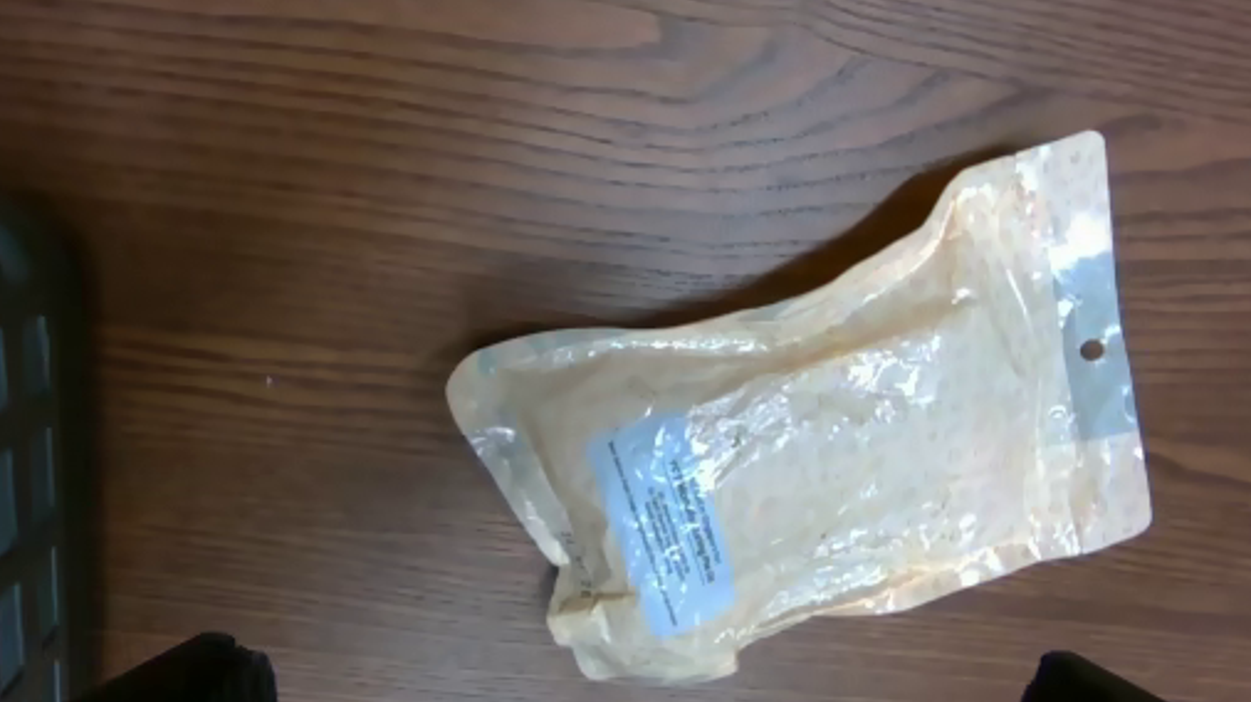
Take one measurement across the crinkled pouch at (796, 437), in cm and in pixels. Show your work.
Actual span: about 22.2 cm
Edges: (528, 528), (1121, 329)
Apparent span = sqrt((1121 - 528)^2 + (528 - 329)^2) = 625 px
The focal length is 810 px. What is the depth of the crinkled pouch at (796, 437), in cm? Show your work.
Depth = focal length * actual span / apparent span = 810 * 22.2 / 625 = 28.8 cm
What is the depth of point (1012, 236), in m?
0.27
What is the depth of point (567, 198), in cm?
27.1
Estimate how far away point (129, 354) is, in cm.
26.6
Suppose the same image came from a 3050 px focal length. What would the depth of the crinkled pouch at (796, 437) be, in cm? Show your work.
Depth = focal length * actual span / apparent span = 3050 * 22.2 / 625 = 108.3 cm
